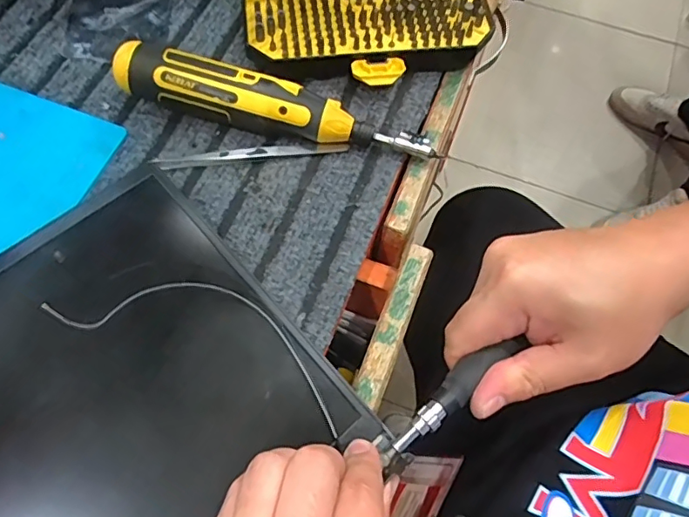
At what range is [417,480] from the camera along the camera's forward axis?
39.2 cm

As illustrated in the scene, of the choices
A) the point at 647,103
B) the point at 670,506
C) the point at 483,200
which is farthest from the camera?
the point at 647,103

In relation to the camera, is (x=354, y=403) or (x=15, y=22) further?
(x=15, y=22)

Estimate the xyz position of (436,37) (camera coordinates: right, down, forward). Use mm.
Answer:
(69, -165, 398)

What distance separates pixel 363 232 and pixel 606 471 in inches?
7.59

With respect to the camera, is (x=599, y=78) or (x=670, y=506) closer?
(x=670, y=506)

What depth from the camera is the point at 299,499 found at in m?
0.217

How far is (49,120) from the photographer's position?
37.2 cm

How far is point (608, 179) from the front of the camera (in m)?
1.328

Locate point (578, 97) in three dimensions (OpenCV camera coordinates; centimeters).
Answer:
(62.5, -43.0, 143.1)

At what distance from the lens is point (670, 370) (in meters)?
0.507

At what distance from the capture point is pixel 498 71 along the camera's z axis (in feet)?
4.995

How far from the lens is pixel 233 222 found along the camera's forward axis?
0.348 meters

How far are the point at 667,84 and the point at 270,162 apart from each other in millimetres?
1527

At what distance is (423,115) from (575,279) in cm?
17.7

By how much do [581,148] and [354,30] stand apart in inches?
44.85

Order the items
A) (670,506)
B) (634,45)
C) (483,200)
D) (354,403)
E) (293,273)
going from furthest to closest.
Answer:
1. (634,45)
2. (483,200)
3. (293,273)
4. (354,403)
5. (670,506)

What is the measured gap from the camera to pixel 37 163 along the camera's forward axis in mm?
360

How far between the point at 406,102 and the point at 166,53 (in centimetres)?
17.1

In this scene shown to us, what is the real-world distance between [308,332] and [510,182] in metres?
1.109

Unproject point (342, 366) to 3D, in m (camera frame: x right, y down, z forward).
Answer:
(-0.001, 0.080, 0.397)

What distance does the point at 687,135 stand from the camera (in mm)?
1302

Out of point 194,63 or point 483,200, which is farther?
point 483,200
